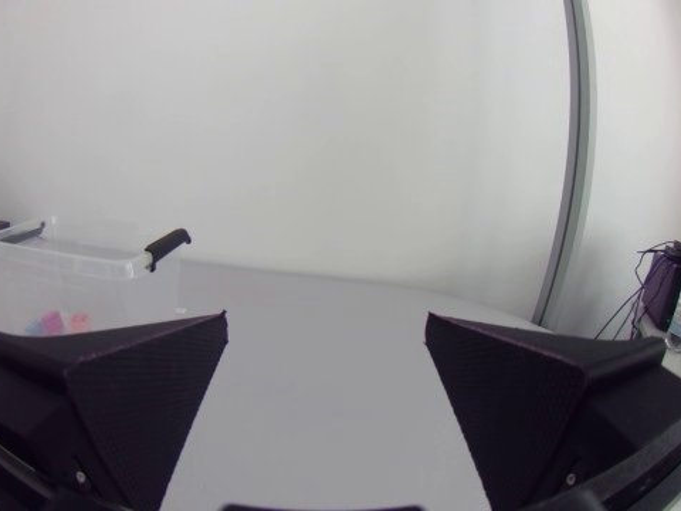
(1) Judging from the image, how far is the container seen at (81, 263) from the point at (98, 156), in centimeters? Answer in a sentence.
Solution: Taking depth into account, the container seen at (81, 263) and the point at (98, 156) are 69.9 centimetres apart.
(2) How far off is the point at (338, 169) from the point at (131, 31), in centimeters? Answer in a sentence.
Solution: The segment joining the point at (131, 31) and the point at (338, 169) has a length of 73.1 centimetres.
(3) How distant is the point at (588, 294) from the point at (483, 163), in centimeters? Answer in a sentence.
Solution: distance from the point at (483, 163) to the point at (588, 294) is roughly 66.0 centimetres
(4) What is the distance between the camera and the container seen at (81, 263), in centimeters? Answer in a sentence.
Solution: The distance from the camera to the container seen at (81, 263) comes out to 23.1 centimetres.
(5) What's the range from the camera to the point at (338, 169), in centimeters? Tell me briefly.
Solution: The camera depth at the point at (338, 169) is 75.0 centimetres.
